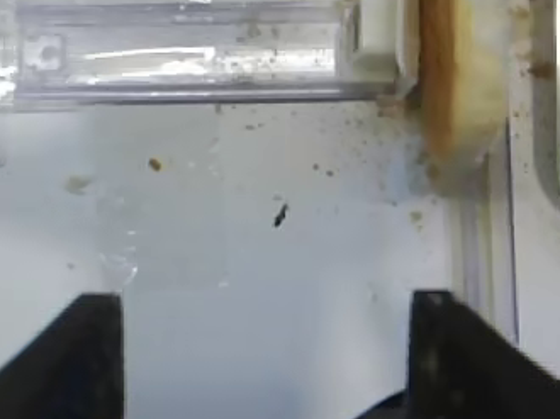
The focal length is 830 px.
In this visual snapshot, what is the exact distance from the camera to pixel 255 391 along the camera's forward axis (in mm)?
291

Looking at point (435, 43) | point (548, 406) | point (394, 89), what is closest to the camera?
point (548, 406)

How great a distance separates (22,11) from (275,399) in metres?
0.162

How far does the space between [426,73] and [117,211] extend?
4.61 inches

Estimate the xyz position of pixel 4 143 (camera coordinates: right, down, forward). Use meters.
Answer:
(-0.097, -0.023, 0.289)

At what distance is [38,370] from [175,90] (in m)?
0.207

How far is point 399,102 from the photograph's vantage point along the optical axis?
292 millimetres

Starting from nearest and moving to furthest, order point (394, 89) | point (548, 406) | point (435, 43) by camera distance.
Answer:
point (548, 406) → point (435, 43) → point (394, 89)

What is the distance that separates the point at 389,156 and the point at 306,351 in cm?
7.4

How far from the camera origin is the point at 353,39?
0.268 metres

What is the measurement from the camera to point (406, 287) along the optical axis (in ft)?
0.961

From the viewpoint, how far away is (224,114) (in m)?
0.292

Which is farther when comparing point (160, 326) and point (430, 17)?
point (160, 326)

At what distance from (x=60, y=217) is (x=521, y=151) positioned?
163 millimetres

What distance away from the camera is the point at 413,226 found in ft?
0.961

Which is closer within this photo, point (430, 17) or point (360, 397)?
point (430, 17)

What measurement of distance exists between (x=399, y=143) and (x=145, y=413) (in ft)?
0.422

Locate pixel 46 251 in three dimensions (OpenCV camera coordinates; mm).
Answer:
(-81, 15, 289)

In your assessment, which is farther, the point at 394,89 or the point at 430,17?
the point at 394,89

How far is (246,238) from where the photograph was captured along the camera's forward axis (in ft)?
0.956

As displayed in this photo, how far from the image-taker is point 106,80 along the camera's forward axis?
0.290 metres

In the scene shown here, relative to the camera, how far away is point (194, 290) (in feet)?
0.954

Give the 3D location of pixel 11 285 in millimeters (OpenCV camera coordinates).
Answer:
(-93, 26, 289)
